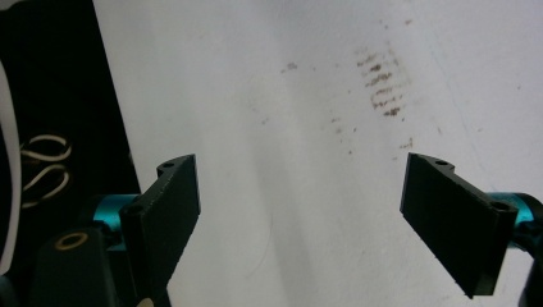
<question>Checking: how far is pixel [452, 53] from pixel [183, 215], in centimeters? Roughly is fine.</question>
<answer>30</answer>
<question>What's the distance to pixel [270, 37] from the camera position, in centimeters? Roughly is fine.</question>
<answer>26</answer>
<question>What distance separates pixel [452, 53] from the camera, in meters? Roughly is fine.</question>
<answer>0.27</answer>
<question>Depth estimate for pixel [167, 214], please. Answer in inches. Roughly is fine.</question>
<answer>3</answer>
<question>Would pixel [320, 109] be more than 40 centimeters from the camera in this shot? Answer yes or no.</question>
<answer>No</answer>
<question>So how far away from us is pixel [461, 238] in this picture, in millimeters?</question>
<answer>74</answer>
